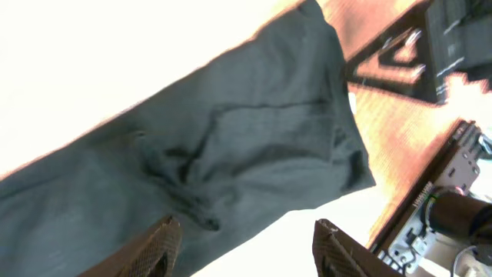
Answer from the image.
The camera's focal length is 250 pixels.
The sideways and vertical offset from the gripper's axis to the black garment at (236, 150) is 1.1 centimeters to the left and 6.2 centimeters down.
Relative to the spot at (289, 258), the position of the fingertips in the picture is higher.
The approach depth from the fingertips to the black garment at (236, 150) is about 17.5 centimeters.
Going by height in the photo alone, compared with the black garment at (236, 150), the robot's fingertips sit lower.
